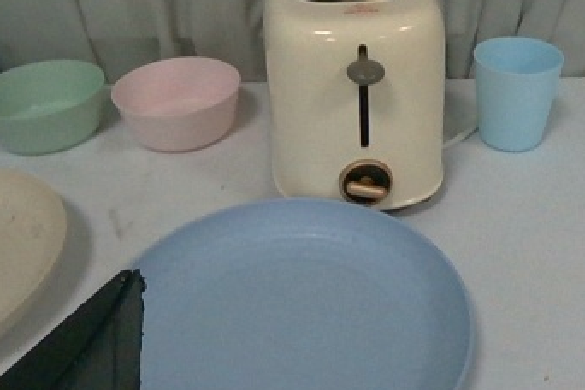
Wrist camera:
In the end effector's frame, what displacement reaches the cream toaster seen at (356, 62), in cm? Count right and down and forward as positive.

[+0.2, +12.0, +32.9]

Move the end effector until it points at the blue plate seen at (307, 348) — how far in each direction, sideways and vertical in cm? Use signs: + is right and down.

[-2.8, +25.5]

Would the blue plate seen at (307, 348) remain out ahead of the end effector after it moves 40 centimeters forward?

No

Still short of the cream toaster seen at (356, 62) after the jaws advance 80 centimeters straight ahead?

No

